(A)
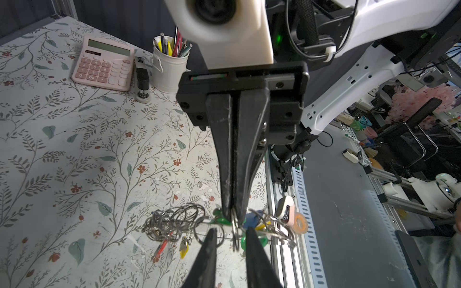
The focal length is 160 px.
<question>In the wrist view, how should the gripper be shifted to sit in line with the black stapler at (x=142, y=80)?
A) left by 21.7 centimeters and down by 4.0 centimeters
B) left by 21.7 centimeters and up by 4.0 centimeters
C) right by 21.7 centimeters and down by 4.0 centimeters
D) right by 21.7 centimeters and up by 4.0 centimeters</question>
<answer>B</answer>
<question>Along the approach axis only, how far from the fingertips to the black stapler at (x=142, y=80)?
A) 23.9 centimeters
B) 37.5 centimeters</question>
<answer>B</answer>
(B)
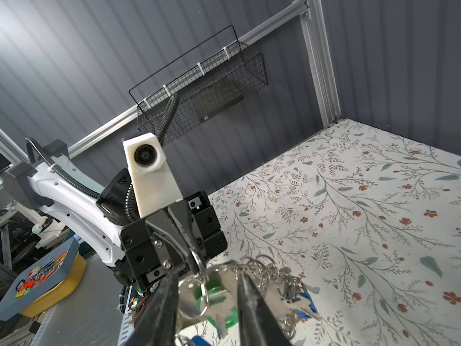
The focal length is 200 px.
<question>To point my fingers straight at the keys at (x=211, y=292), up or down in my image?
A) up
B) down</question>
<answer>B</answer>
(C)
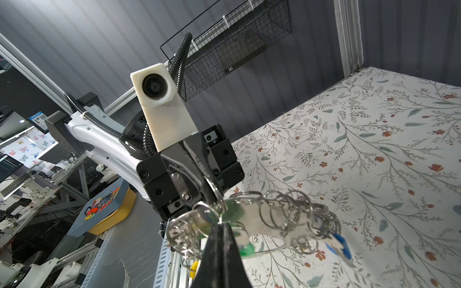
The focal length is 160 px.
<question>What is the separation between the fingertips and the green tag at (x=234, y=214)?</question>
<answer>1.3 centimeters</answer>
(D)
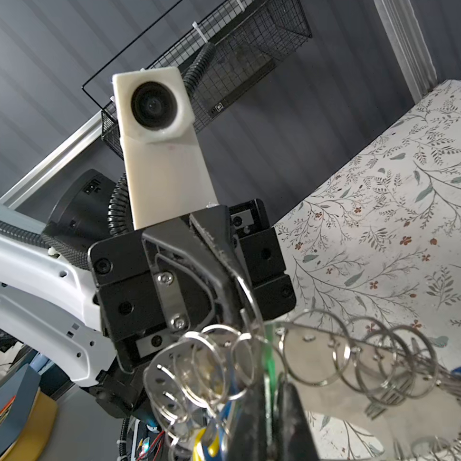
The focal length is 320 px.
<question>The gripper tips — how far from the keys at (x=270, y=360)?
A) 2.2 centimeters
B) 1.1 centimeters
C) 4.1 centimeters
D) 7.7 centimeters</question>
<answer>B</answer>
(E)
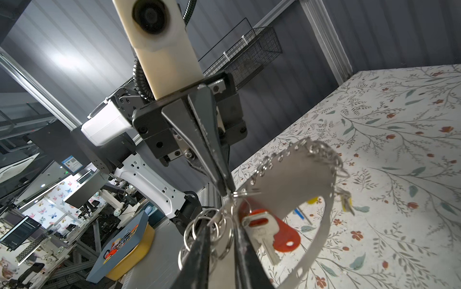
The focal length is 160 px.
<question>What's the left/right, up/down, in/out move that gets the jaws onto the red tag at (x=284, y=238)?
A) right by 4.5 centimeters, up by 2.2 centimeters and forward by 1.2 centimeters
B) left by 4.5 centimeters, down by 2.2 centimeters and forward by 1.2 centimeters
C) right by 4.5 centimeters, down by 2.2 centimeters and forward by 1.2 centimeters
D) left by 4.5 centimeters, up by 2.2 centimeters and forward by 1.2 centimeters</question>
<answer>C</answer>
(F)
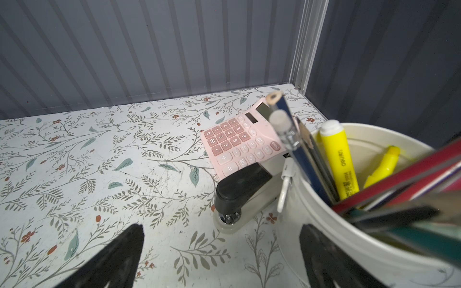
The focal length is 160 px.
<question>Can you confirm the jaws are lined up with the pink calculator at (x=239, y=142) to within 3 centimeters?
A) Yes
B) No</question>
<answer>B</answer>
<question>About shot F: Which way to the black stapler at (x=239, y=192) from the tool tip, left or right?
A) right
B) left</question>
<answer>A</answer>
